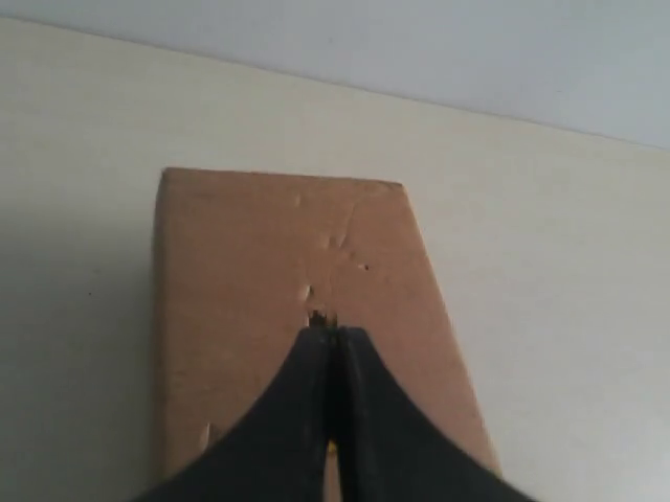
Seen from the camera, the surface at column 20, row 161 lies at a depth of 35.4 cm.
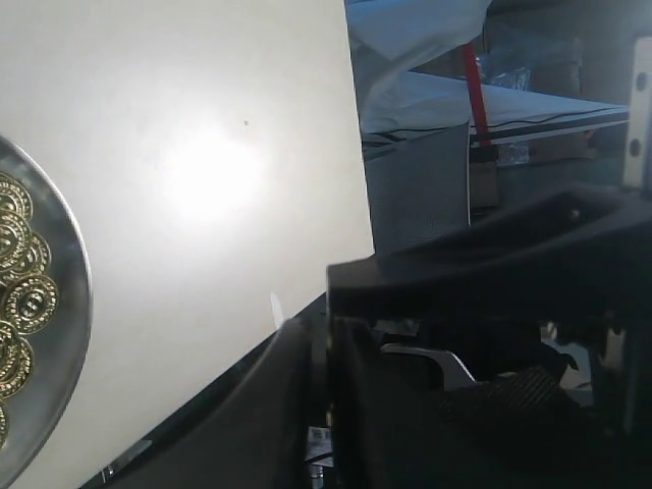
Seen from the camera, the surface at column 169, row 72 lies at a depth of 42.5 cm.
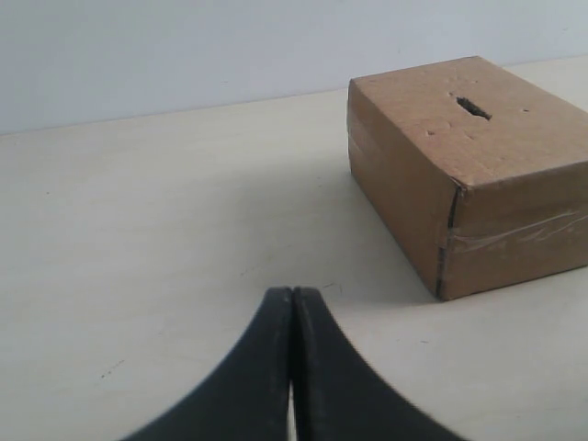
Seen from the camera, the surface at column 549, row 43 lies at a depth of 68.8 cm.
